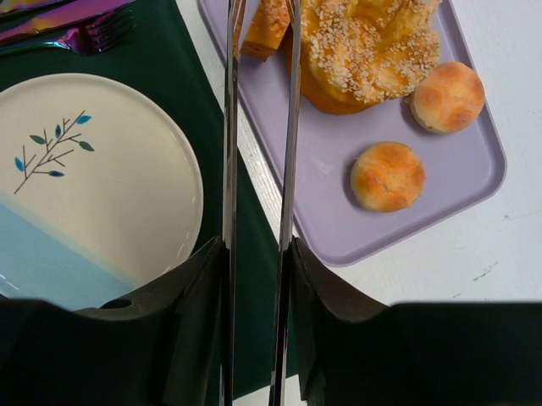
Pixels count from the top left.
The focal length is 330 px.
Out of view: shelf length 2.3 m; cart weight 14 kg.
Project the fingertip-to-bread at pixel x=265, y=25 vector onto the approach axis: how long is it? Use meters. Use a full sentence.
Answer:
Depth-wise, along the approach, the bread at pixel x=265, y=25 lies in front of the fingers by 0.17 metres.
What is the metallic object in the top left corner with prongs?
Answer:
It is a shiny fork.
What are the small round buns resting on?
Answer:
Tray
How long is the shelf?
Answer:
2.3 m
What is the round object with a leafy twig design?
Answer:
It is a plate.
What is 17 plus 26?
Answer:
It is 43.
